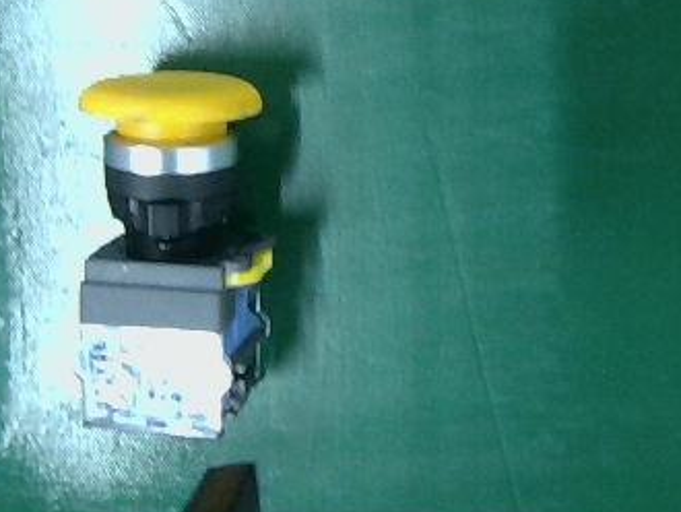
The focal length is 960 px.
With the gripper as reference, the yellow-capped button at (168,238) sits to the left.
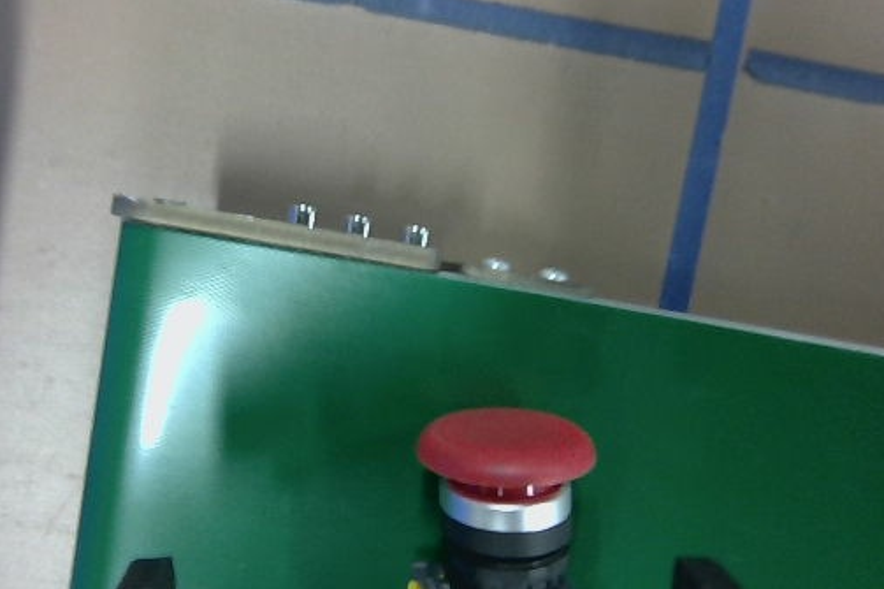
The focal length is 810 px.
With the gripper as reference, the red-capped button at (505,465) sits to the right.
